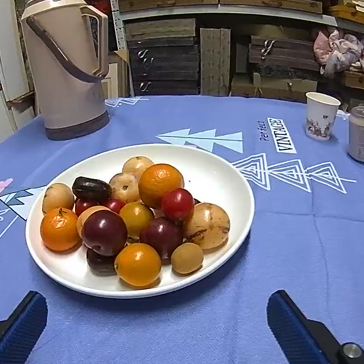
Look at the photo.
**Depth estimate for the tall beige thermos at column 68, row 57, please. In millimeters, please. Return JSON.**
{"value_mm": 465}

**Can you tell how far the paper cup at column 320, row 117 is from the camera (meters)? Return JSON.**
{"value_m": 0.467}

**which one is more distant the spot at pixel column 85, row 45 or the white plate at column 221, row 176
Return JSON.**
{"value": "spot at pixel column 85, row 45"}

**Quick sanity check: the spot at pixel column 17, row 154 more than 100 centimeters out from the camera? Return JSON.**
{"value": false}

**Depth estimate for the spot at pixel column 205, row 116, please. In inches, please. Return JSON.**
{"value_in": 23.5}

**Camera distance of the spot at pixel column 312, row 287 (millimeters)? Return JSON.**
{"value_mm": 221}

